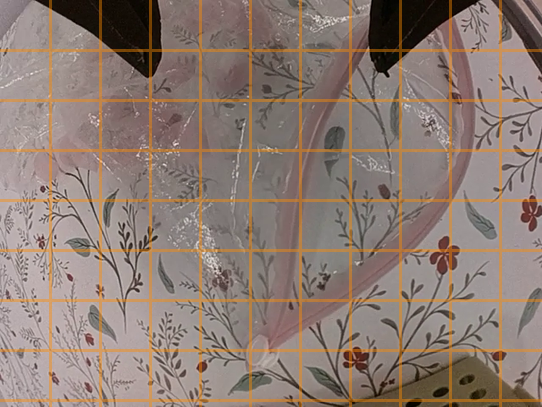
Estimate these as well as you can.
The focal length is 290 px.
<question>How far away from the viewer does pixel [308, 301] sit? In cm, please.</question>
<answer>It's roughly 14.6 cm from the lens.</answer>
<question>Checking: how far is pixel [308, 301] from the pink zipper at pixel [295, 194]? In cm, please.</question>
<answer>They're about 5.7 cm apart.</answer>
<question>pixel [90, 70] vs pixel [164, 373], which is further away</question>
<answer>Pixel [90, 70].</answer>
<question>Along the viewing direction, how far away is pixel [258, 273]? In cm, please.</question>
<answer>The camera is 15.3 cm from pixel [258, 273].</answer>
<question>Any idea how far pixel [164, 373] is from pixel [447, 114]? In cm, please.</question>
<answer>Close to 23.8 cm.</answer>
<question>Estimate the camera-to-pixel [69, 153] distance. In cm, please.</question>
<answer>About 19.4 cm from the camera.</answer>
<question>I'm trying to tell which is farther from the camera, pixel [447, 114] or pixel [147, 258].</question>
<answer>Pixel [147, 258], it's more distant.</answer>
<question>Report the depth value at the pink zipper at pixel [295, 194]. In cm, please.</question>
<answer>15.0 cm, roughly.</answer>
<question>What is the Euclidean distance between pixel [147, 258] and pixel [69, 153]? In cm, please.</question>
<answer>About 11.6 cm.</answer>
